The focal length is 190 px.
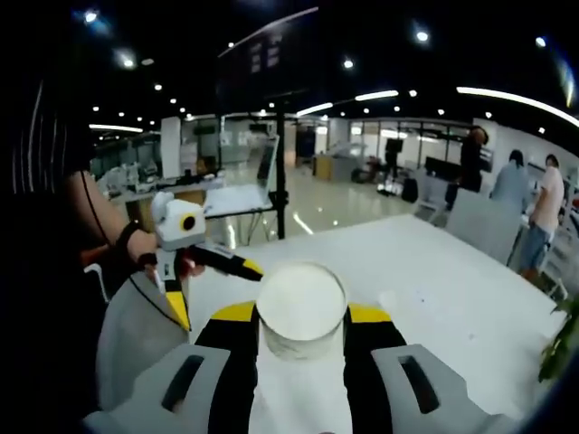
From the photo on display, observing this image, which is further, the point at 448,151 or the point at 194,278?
the point at 448,151

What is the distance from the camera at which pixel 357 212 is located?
11.827ft

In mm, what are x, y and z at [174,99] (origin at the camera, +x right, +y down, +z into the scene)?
(-3566, -3461, 3785)

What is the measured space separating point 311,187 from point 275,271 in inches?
198.89

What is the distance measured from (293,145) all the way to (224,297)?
6276mm

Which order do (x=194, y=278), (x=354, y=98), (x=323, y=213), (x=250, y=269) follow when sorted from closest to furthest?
(x=250, y=269), (x=194, y=278), (x=323, y=213), (x=354, y=98)

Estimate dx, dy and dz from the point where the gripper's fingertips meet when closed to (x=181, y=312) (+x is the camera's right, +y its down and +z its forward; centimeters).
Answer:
(-13.8, 4.4, 3.3)

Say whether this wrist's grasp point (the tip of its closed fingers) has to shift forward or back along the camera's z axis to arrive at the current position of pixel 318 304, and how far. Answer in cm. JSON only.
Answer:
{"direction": "back", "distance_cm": 2.9}

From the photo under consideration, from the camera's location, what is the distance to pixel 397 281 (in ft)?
1.718

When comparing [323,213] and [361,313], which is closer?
[361,313]

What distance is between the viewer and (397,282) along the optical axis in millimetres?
521

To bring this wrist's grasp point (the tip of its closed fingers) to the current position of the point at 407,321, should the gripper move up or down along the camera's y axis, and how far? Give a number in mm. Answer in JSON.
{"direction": "down", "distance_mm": 198}

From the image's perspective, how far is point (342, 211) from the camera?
362.5 centimetres

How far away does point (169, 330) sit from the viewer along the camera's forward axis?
296 millimetres

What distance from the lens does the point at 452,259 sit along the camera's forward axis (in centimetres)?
60.6

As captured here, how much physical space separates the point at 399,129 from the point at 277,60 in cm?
632.7

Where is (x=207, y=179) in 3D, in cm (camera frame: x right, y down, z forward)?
(-101.4, -45.1, 192.7)

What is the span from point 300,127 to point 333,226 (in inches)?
168.23

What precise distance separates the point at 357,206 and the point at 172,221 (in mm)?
3941

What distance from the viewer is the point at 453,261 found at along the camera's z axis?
595mm

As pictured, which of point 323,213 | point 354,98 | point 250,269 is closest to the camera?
point 250,269

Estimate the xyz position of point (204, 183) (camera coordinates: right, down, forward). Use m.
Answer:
(-0.966, -0.371, 1.779)

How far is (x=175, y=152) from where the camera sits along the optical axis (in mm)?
5647

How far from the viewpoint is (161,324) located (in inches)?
11.26

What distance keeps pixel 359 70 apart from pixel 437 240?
4084 mm

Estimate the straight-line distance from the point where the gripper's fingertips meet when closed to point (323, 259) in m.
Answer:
0.528

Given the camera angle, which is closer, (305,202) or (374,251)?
(374,251)
